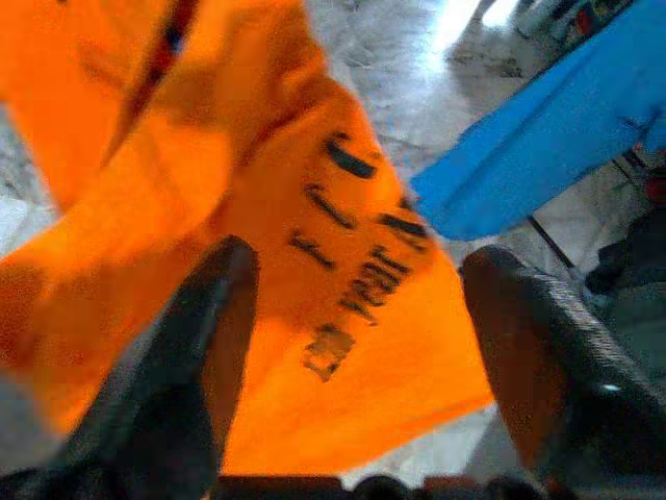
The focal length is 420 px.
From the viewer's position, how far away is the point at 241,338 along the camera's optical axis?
8.3 centimetres

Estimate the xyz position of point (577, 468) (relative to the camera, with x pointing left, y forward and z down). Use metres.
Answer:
(-0.038, 0.065, 0.035)

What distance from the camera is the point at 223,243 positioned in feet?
0.318

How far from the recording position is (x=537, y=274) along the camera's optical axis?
0.079 m

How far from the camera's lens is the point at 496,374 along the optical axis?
0.278ft

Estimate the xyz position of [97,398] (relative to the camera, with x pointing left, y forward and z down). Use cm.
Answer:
(3.6, 6.3, 2.3)

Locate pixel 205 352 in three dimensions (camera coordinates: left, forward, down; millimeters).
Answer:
(19, 63, 16)

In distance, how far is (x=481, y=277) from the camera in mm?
96

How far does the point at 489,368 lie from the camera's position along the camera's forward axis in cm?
8.9

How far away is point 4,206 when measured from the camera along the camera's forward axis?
76.1cm

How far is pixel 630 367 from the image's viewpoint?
0.060 m

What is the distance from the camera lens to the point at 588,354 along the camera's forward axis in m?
0.061

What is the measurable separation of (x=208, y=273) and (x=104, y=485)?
3.6 cm
